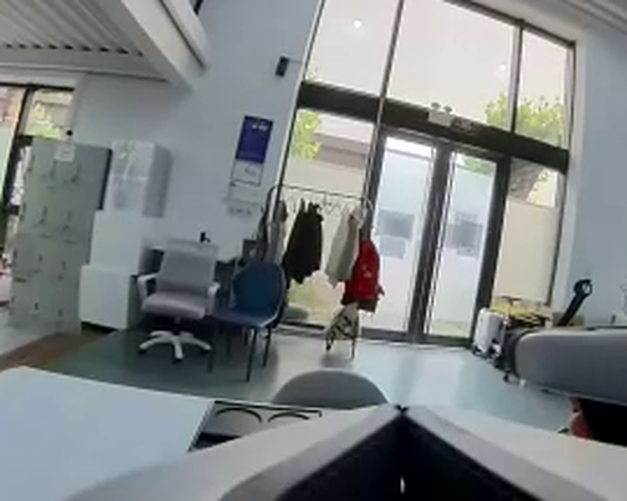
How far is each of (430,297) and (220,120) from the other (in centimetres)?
295.6

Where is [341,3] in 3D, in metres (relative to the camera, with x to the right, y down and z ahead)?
(0.212, -2.921, 3.640)

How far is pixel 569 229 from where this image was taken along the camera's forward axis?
11.552 feet

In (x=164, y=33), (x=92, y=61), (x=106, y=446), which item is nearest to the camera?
(x=106, y=446)

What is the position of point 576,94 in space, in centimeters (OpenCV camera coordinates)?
(339.1, -210.0, 353.3)

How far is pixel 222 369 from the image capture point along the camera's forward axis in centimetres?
265.1

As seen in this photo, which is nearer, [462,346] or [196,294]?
[196,294]

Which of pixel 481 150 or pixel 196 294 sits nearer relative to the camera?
pixel 196 294

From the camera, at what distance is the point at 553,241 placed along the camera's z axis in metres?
3.753

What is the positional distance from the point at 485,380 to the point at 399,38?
3922 mm

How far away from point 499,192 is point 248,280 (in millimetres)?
3004

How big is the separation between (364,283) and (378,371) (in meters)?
0.825

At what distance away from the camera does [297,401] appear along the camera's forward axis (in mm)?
803

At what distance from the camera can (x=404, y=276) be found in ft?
12.657

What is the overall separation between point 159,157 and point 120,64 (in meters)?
1.182

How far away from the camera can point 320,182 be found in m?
3.738

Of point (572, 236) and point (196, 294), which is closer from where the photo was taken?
point (196, 294)

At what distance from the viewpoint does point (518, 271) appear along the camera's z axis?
148.71 inches

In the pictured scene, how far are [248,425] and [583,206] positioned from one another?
4489mm

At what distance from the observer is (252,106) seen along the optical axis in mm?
3457

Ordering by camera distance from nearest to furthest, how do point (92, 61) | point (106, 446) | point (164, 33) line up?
1. point (106, 446)
2. point (164, 33)
3. point (92, 61)

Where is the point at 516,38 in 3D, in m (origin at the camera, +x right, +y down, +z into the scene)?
(2.569, -2.859, 3.670)

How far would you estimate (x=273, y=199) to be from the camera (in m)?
3.516
